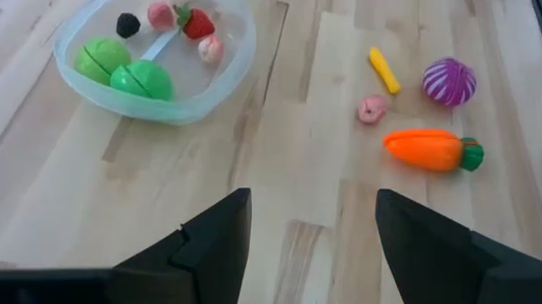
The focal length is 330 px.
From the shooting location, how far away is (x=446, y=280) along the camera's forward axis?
6.7cm

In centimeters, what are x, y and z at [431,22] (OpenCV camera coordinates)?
(21.8, -17.6, 43.1)

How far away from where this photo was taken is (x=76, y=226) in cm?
27.3

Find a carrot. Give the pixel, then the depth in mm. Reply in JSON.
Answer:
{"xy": [433, 150], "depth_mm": 298}

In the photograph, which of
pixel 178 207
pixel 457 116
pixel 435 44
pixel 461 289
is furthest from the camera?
pixel 435 44

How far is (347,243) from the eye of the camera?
28.3cm

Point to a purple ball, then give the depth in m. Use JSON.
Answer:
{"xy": [450, 81], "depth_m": 0.336}

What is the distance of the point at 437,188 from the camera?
0.315 meters

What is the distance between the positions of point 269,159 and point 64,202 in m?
0.178

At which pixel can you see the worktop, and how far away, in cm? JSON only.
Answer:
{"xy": [302, 182], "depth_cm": 30.6}

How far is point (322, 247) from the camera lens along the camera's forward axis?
0.918 feet

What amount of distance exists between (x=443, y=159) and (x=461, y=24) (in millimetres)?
249

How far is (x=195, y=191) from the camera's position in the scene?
295 millimetres

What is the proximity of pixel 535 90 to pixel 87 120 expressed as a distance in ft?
1.672

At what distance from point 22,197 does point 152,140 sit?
0.366 ft

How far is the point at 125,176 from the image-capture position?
29.5 cm

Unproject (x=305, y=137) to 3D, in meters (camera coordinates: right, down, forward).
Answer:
(0.034, -0.015, 0.329)

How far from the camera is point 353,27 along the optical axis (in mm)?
411

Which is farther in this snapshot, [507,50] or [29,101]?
[507,50]

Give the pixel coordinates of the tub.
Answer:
(223, 72)

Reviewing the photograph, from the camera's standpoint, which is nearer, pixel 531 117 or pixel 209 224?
pixel 209 224
